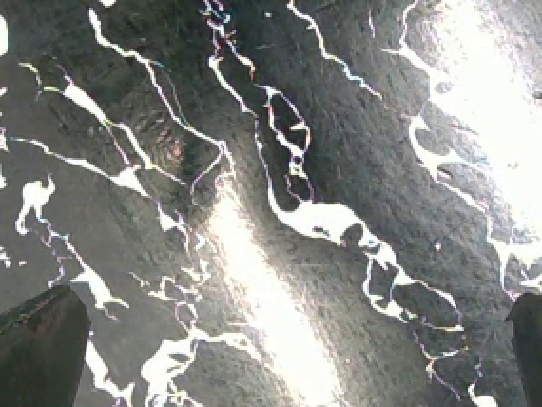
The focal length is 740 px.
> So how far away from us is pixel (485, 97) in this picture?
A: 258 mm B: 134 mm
A
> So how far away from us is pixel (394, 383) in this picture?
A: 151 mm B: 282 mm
B
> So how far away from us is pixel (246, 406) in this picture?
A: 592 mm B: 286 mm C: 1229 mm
B
